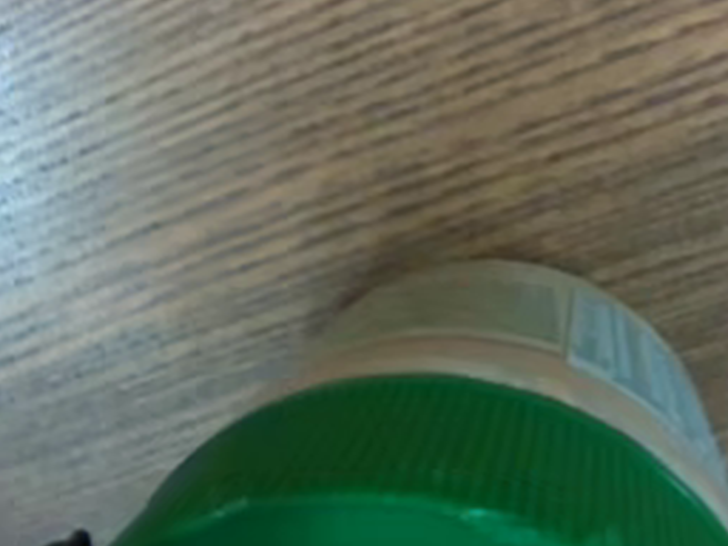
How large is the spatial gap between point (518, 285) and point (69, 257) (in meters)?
0.080

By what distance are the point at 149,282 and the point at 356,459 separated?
98 millimetres

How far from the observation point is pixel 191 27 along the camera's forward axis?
149 mm

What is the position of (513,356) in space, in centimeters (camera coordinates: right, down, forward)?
(1.5, 0.8, 9.2)

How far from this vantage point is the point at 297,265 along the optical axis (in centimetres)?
15.3

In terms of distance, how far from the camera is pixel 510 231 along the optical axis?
143mm

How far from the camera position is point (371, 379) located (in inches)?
3.31

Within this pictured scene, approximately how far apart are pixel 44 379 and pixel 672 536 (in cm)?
12.6

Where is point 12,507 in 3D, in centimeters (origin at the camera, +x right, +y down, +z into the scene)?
(-6.3, 4.3, 17.6)

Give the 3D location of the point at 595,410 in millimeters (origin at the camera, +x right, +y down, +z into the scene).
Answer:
(22, 13, 84)

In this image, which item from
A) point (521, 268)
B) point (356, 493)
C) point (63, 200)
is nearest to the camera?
point (356, 493)

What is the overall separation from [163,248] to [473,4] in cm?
6.5

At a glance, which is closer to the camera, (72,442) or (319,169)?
(319,169)

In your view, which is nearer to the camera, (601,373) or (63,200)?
(601,373)

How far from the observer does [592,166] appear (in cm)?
13.8

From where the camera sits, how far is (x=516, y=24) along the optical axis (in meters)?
0.136

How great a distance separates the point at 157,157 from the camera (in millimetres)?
155

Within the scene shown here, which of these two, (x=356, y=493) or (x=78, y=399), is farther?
(x=78, y=399)

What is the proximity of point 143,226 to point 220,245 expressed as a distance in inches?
0.54

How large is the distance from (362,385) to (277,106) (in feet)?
0.249

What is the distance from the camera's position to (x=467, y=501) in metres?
0.063

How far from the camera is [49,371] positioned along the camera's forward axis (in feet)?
0.551

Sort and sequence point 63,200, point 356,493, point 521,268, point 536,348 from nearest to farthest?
point 356,493, point 536,348, point 521,268, point 63,200
